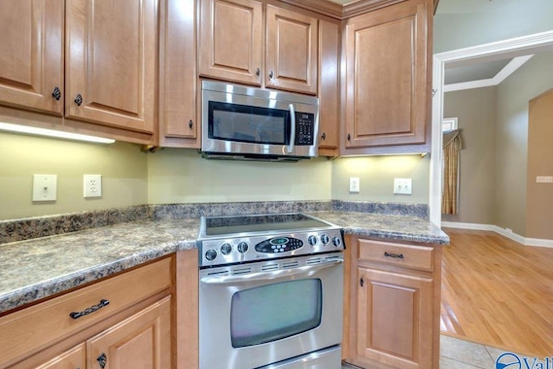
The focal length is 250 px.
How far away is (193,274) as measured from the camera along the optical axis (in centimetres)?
116

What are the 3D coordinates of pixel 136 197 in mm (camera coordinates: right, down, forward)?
(-875, 81, 1623)

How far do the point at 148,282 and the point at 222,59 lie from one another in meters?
1.25

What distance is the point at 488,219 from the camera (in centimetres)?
535

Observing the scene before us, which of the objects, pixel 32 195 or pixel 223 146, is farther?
pixel 223 146

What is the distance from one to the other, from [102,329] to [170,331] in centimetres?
35

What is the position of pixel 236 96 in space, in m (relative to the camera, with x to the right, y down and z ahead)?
(-0.24, -0.53, 1.54)

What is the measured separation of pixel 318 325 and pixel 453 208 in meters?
5.66

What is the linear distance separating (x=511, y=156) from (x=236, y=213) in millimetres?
5611

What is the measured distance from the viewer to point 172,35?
1419mm

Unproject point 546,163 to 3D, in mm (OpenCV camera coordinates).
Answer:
(4566, -355, 4118)

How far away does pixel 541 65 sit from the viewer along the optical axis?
3759mm

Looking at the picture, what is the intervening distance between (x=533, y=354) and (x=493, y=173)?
4803mm

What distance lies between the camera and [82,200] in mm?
1320

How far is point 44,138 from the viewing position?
3.84 feet

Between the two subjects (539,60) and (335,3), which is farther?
(539,60)

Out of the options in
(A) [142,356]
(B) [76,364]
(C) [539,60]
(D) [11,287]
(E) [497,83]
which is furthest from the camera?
(E) [497,83]

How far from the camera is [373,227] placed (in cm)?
145

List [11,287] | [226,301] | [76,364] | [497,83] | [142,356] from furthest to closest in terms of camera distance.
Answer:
[497,83] > [226,301] > [142,356] > [76,364] > [11,287]

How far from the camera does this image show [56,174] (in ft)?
3.98

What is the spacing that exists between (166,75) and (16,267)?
3.54ft

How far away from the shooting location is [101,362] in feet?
2.78

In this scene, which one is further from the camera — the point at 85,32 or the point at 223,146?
the point at 223,146
